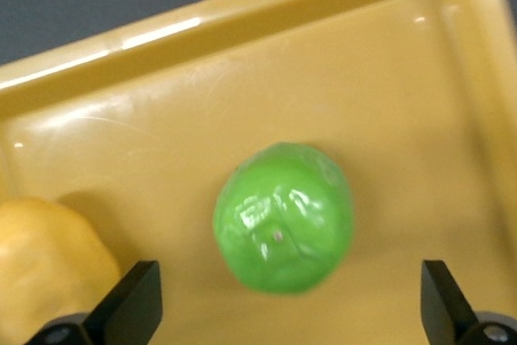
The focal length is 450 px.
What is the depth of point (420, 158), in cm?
26.5
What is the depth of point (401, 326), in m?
0.269
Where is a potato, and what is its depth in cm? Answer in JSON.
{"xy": [40, 263], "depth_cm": 21.2}
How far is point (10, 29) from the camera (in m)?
0.267
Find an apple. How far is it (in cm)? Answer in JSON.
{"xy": [283, 217], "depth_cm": 18.9}
